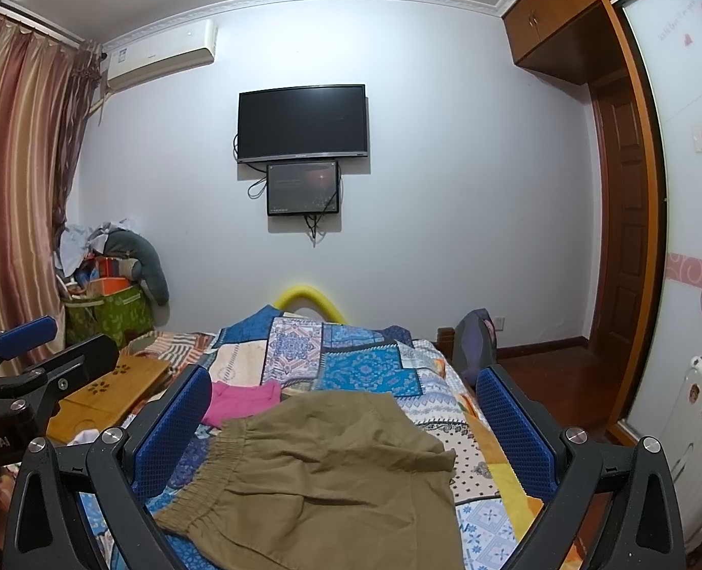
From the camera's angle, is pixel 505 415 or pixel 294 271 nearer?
pixel 505 415

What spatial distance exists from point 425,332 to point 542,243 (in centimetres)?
100.7

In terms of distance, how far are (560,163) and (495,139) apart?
55.8 centimetres

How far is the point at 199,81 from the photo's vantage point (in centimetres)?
152.0

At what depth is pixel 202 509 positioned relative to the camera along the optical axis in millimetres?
276

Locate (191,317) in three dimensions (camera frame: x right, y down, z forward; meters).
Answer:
(-1.011, 0.209, 1.803)

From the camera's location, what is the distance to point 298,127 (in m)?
1.548

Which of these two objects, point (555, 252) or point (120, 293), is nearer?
point (120, 293)

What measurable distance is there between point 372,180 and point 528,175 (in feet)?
3.438

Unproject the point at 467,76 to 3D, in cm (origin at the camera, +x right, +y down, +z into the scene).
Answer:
(74.9, -131.8, 157.1)

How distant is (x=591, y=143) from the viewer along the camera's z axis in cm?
166.9

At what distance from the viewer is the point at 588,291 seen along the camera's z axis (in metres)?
1.903

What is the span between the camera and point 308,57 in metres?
1.519

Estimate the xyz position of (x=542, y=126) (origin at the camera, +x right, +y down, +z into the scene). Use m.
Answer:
(1.317, -1.074, 1.647)

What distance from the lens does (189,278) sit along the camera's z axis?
69.11 inches

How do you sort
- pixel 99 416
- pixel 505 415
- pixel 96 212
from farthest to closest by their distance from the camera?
pixel 96 212, pixel 99 416, pixel 505 415

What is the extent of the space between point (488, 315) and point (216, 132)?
1.973 m

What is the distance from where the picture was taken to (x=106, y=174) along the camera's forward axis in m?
1.592

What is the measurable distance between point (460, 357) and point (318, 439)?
1388 mm

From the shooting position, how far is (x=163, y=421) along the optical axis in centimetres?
7.3

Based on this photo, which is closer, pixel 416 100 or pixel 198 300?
pixel 416 100

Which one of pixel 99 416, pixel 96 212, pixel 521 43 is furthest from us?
pixel 96 212

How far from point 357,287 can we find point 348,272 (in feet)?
0.325
